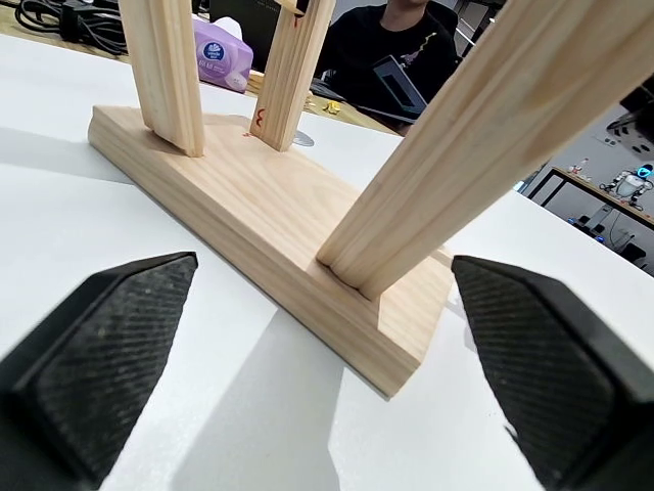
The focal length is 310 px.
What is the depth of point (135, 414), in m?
0.069
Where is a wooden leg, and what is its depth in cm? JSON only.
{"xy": [555, 61], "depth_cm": 8.0}
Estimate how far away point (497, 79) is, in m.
0.087
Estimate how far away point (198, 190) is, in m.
0.170
